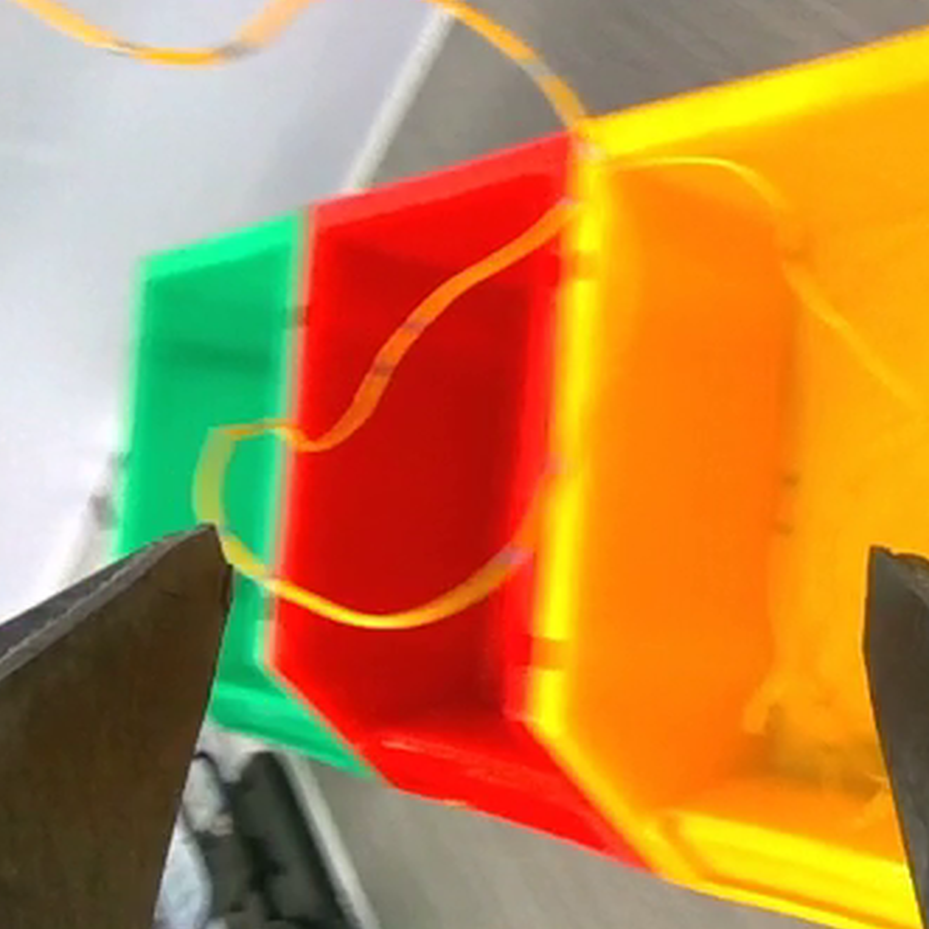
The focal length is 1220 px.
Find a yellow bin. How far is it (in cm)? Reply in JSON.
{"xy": [750, 458], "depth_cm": 31.1}
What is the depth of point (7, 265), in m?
0.541
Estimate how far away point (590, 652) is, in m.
0.272
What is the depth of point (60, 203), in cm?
53.4
